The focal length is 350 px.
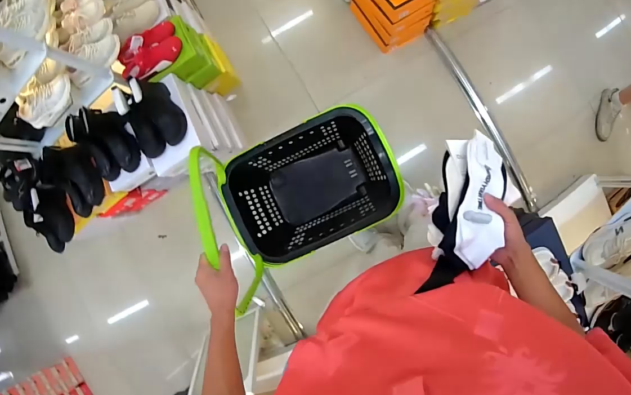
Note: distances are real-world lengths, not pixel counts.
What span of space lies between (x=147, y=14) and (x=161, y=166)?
60.2cm

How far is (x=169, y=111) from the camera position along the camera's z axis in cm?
107.7

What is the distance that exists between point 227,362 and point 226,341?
3.6 cm

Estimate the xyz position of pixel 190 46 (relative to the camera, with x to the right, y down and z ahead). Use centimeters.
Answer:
(-46.0, -54.7, 112.5)

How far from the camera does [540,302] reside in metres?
0.411

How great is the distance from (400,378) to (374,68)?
4.334 feet

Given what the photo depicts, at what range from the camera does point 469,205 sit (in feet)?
1.530

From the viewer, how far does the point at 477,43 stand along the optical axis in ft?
4.940

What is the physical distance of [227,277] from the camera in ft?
1.873

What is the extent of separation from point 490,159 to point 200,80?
3.768 ft

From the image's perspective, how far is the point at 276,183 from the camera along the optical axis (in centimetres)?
142.3

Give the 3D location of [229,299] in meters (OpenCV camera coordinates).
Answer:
(-0.142, 0.172, 0.550)

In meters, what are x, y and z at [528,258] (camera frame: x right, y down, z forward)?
(0.331, 0.101, 0.459)

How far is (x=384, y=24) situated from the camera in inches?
46.93

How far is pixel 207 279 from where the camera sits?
1.796 feet

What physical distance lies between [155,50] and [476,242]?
1.163 m

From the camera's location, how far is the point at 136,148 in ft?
3.620
